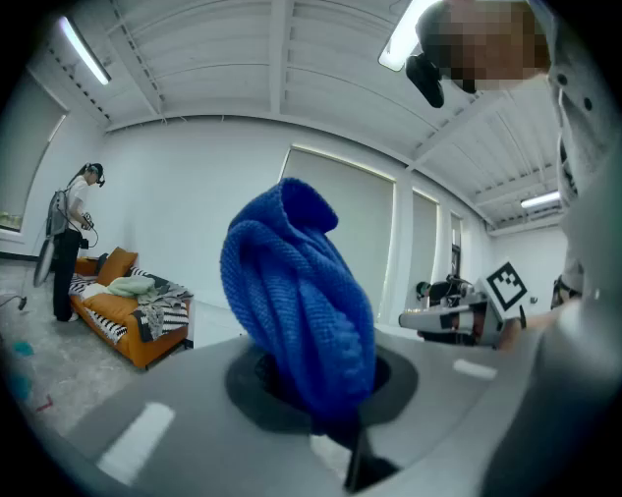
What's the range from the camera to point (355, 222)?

About 5.7 feet

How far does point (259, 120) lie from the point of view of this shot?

About 5.0 feet

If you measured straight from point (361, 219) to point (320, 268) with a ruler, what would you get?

About 6.1 feet

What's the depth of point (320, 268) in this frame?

About 0.2 feet

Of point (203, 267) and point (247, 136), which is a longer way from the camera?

Point (247, 136)

